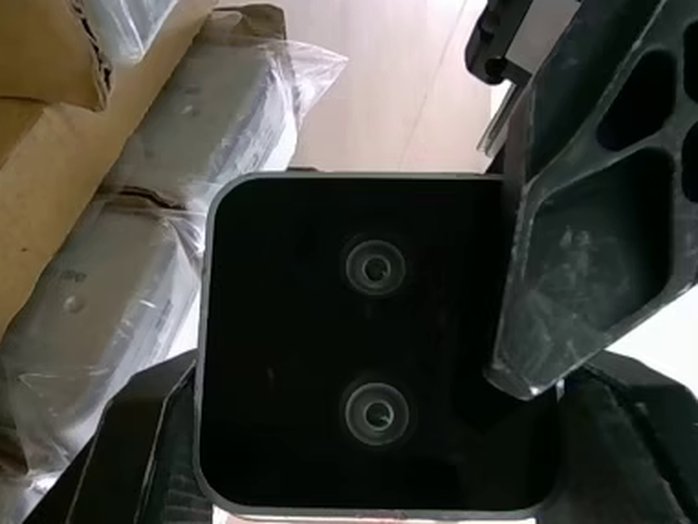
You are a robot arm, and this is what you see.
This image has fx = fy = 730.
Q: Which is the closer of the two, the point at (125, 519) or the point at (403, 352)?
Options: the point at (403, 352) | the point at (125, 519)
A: the point at (125, 519)
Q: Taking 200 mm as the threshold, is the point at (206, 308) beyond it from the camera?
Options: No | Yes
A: No
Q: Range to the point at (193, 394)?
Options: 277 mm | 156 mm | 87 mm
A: 87 mm
